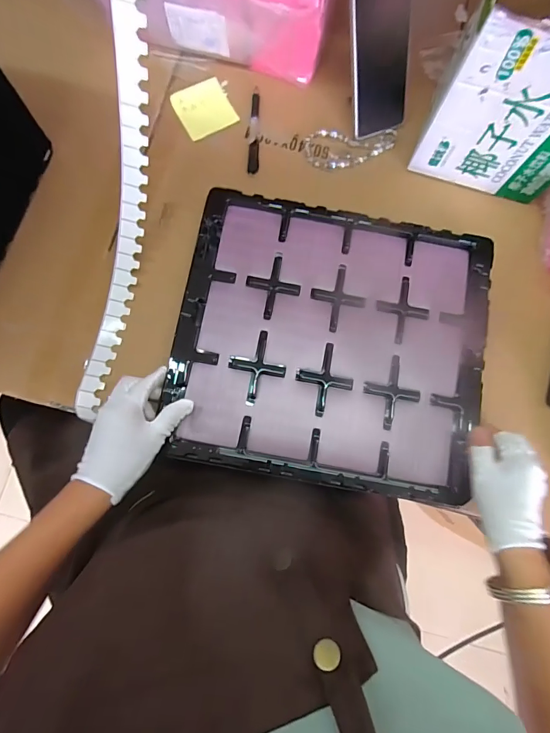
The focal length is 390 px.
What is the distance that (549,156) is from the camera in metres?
0.464

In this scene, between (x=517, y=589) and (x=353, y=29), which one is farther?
(x=353, y=29)

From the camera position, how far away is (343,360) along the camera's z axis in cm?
46.6

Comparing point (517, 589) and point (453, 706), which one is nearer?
point (453, 706)

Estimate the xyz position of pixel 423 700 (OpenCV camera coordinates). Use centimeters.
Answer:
(8.7, 19.6, 22.6)

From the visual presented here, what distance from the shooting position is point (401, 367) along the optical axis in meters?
0.466

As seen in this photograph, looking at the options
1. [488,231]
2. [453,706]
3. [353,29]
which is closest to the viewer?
[453,706]

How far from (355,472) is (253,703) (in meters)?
0.250

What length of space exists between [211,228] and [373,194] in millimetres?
225

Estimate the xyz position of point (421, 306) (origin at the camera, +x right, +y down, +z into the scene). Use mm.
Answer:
(183, -74, 482)

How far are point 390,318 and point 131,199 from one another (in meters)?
0.339

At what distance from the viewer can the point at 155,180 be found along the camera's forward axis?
1.708 ft

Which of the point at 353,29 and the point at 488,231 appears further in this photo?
the point at 488,231

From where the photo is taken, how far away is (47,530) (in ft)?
1.146

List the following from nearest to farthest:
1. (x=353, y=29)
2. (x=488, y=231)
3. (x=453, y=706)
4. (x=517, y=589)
(x=453, y=706) → (x=517, y=589) → (x=353, y=29) → (x=488, y=231)

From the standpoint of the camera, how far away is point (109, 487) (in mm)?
370

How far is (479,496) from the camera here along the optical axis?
1.276ft

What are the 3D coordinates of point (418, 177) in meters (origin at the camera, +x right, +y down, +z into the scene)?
(0.200, -0.263, 0.538)

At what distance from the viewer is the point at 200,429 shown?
440 millimetres

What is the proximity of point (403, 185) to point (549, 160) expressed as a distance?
16.8 cm

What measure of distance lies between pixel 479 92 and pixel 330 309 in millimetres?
276

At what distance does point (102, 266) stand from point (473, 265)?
1.579 feet

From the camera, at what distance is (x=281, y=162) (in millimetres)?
534
